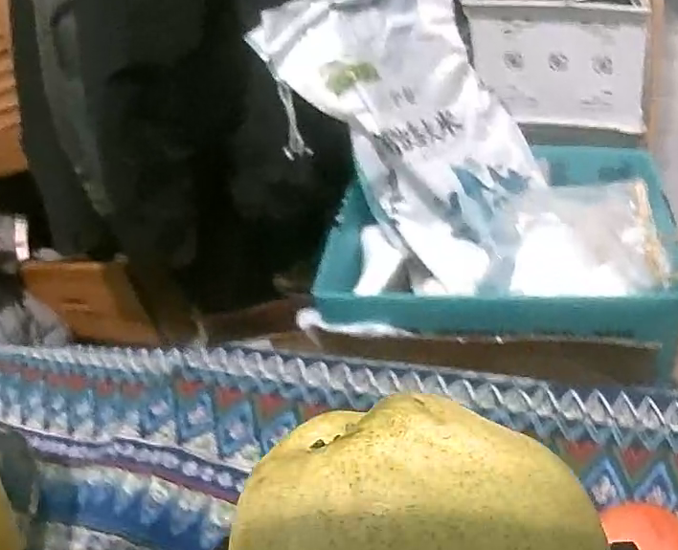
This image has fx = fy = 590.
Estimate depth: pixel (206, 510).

0.358 m

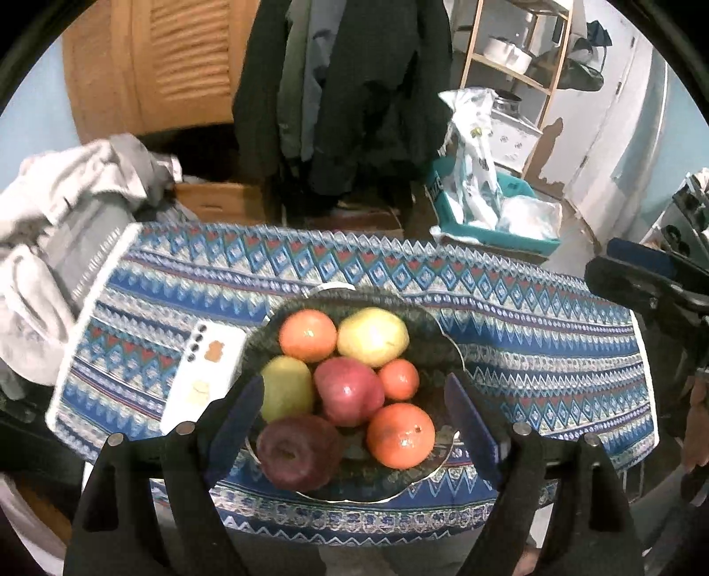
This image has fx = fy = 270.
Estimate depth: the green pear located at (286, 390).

0.241 m

